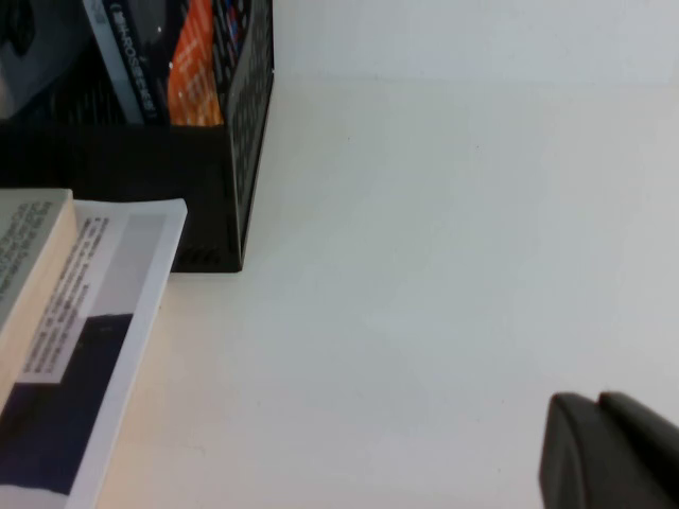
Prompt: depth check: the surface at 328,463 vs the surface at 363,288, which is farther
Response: surface at 363,288

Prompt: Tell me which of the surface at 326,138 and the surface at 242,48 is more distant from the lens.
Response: surface at 326,138

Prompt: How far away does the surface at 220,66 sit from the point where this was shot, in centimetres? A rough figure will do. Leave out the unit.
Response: 37

